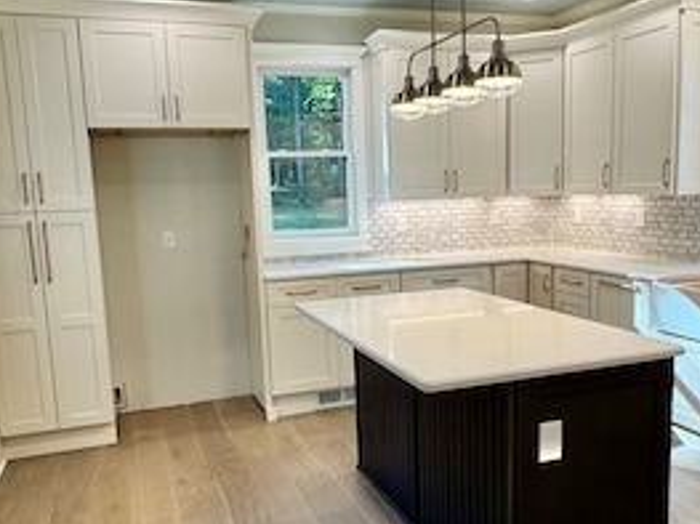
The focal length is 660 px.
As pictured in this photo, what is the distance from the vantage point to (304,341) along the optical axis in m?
4.21

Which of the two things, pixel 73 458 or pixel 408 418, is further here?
pixel 73 458

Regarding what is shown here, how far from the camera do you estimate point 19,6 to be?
3.57m

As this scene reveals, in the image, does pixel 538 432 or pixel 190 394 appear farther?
pixel 190 394

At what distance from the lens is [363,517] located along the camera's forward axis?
293 centimetres

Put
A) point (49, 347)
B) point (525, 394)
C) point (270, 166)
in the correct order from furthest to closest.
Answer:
point (270, 166) → point (49, 347) → point (525, 394)

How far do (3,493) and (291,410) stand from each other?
1668 mm

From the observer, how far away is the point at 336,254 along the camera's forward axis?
4770 mm

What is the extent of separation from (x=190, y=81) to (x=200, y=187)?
2.67 ft

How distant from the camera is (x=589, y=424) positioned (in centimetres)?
206

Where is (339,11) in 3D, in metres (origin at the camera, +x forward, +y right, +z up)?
(4.68, -0.06, 1.74)

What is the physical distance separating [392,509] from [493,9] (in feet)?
12.0

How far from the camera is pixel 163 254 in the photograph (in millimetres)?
4499

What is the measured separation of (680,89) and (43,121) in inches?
137

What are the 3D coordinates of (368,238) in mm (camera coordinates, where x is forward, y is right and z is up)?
(4828, 154, 170)

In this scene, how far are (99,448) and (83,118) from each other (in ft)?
6.20

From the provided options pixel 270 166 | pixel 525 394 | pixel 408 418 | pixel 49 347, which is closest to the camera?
pixel 525 394

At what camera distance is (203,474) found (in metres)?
3.48

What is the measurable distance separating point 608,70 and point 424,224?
163 centimetres

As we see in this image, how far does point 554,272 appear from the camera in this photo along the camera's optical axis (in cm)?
442

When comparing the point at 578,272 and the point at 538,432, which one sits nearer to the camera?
the point at 538,432

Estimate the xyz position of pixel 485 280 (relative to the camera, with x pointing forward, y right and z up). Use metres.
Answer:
(4.55, 0.96, -0.13)

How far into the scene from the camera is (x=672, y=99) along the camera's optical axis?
12.1ft
